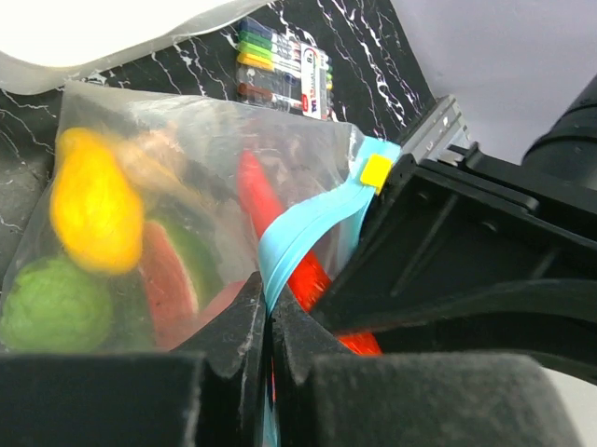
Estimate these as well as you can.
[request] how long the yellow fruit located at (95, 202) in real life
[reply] Estimated 3.7 in.
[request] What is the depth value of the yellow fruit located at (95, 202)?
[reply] It's about 10.2 in away.
